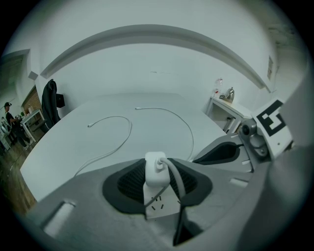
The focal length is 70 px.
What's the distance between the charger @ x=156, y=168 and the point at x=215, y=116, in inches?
56.1 inches
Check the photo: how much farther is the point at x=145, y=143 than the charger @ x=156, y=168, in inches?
4.9 inches
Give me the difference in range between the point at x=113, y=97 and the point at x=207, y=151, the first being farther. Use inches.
20.7 inches
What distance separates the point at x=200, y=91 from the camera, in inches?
35.5 inches
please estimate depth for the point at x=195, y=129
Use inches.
11.5 inches
